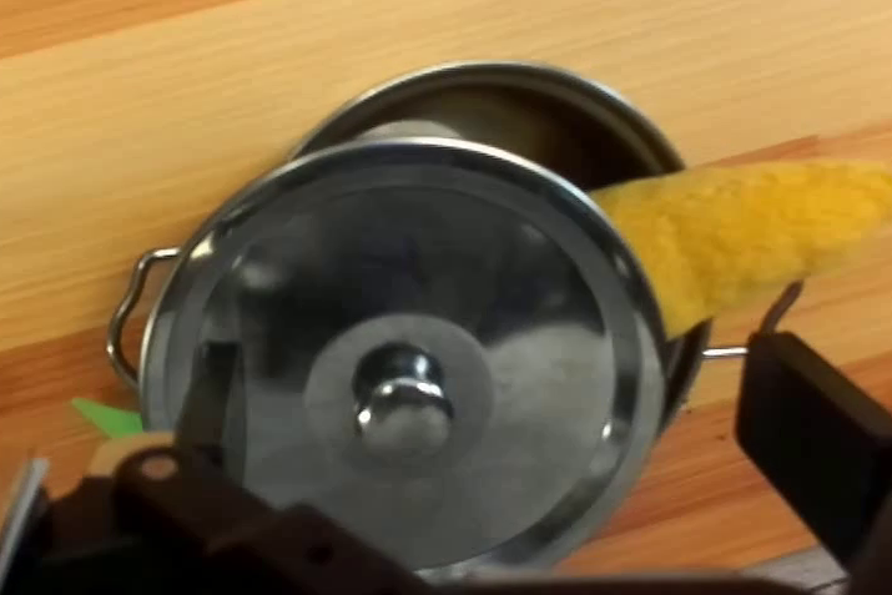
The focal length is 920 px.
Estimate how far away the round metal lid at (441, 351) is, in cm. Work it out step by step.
Real size ~ 9.4 cm
Edges: (194, 238), (649, 446)
Size in pixels = sqrt((649 - 194)**2 + (446 - 238)**2) = 500 px
Depth = focal length * real size / size in pixels = 920 * 9.4 / 500 = 17.3 cm
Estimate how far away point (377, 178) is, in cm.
16.0
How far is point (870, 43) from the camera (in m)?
0.218
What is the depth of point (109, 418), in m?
0.210
